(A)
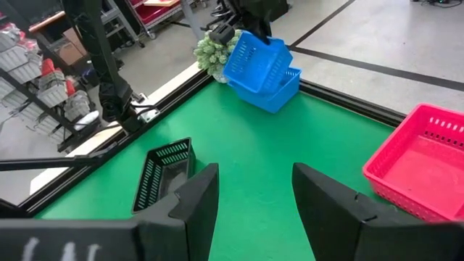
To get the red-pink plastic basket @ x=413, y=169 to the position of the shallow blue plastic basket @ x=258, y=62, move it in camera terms 20.8 centimeters left, 21.4 centimeters up and 19.2 centimeters forward.
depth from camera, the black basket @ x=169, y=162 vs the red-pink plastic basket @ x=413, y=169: farther
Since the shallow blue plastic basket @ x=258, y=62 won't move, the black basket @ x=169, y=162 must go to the right in the image to meet it.
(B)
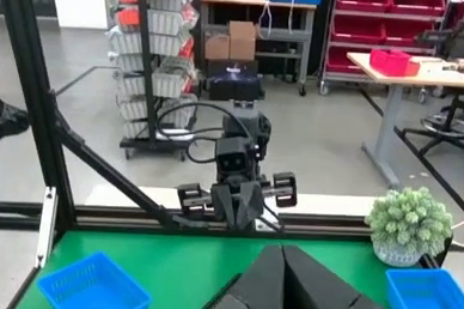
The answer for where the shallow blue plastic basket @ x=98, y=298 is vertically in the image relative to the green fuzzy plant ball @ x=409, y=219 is down.
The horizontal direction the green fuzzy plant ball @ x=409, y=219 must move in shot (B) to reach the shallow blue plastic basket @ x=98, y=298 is left.
